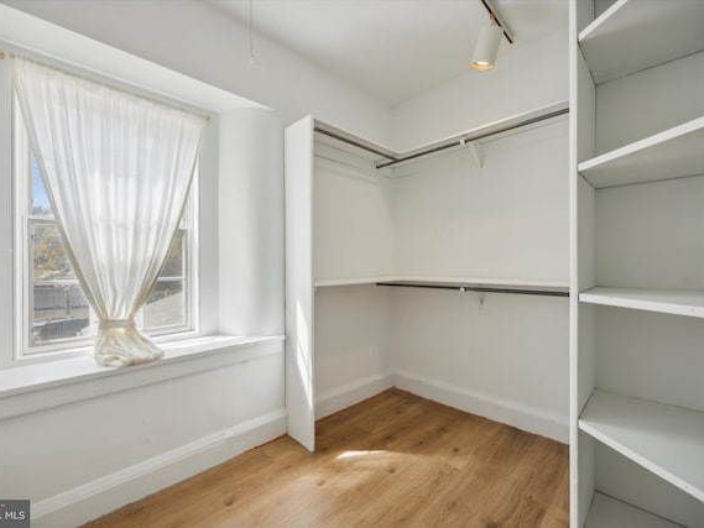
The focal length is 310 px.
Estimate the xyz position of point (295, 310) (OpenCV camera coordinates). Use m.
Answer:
(-0.40, 0.32, 2.13)

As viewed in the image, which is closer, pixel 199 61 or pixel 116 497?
pixel 116 497

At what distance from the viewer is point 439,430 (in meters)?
2.28

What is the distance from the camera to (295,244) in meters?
2.12

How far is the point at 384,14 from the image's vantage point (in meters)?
1.96

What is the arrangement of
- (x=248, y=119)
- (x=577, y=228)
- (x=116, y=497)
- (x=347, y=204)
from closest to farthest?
(x=577, y=228) < (x=116, y=497) < (x=248, y=119) < (x=347, y=204)

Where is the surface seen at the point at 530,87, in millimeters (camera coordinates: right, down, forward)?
(1256, -1253, 2263)

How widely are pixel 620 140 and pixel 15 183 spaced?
2771 millimetres

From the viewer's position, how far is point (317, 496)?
1630 mm

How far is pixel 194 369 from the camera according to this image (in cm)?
179

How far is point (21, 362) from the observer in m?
1.51

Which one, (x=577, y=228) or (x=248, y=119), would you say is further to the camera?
(x=248, y=119)

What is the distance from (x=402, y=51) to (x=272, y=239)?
1.67 meters

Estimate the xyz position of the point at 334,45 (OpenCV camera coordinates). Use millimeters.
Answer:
(-129, -1563, 2225)

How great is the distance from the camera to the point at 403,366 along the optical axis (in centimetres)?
301

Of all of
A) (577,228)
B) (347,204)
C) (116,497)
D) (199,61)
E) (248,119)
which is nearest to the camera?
(577,228)

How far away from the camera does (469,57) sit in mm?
2385

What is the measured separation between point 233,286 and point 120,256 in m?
0.69

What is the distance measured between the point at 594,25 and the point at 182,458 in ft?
8.65

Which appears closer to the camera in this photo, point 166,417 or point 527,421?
point 166,417

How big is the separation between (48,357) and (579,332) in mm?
2450

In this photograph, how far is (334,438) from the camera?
218 centimetres

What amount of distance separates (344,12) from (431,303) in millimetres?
2231
